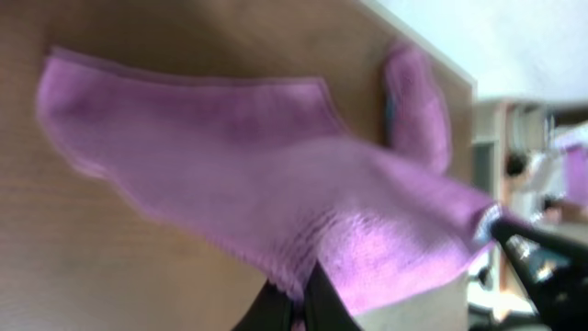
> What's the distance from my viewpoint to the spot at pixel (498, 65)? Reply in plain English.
Somewhere near 30.3 inches.
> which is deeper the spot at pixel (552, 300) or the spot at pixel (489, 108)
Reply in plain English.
The spot at pixel (489, 108) is further.
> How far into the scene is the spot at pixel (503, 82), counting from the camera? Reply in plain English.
34.8 inches from the camera.
